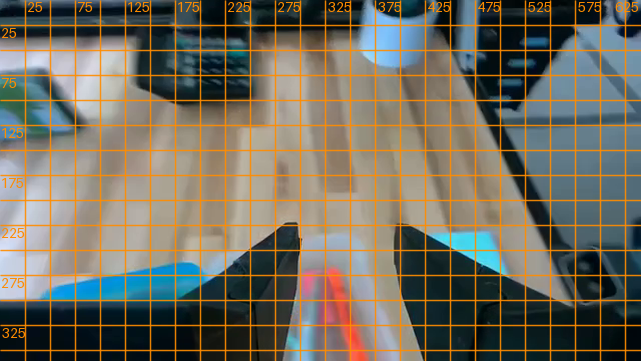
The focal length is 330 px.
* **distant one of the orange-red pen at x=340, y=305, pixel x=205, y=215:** pixel x=205, y=215
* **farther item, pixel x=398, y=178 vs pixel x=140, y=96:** pixel x=140, y=96
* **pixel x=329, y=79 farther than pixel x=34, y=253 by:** 14.7 centimetres
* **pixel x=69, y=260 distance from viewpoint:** 31.0 centimetres
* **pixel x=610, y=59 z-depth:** 194.5 centimetres
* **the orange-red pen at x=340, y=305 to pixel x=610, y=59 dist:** 254.4 centimetres
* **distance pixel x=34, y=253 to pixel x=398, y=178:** 37.7 centimetres
